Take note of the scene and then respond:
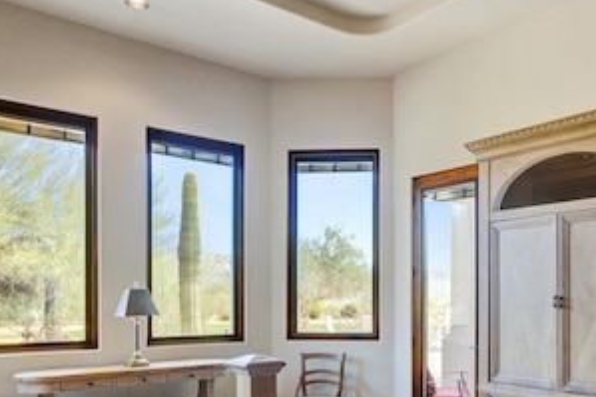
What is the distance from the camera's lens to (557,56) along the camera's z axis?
3.94m

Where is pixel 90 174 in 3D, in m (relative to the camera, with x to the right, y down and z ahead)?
(-1.48, -0.14, 4.74)

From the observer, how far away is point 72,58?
15.6 ft

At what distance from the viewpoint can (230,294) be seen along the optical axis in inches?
206

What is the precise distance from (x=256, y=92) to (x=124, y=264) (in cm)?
193

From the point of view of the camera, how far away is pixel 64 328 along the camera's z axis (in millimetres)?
4507

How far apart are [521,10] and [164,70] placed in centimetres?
282

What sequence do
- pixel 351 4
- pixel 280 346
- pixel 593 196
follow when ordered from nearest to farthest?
1. pixel 593 196
2. pixel 351 4
3. pixel 280 346

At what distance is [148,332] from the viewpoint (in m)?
4.77

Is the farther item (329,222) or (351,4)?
(329,222)

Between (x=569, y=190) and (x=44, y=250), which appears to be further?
(x=44, y=250)

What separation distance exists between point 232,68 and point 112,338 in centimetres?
247

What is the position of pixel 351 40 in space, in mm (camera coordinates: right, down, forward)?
(450, -1195, 4709)

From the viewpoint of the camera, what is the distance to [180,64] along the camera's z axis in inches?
206

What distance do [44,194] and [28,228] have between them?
267mm

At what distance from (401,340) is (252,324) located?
1.33 meters

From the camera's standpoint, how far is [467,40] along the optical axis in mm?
4635

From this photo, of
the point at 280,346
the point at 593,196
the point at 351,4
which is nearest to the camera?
the point at 593,196

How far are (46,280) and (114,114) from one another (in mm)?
1325

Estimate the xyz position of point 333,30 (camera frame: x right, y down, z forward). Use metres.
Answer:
(0.30, -1.22, 4.56)

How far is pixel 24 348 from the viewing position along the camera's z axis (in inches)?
170

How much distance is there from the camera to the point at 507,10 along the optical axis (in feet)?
13.4
